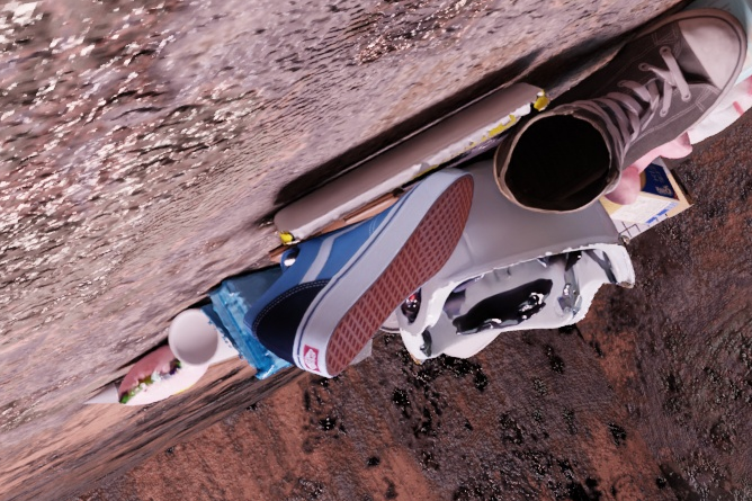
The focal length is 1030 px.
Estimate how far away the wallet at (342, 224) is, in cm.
91.9
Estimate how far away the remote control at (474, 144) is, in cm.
86.3
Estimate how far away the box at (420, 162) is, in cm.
75.1
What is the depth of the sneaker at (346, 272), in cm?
80.1
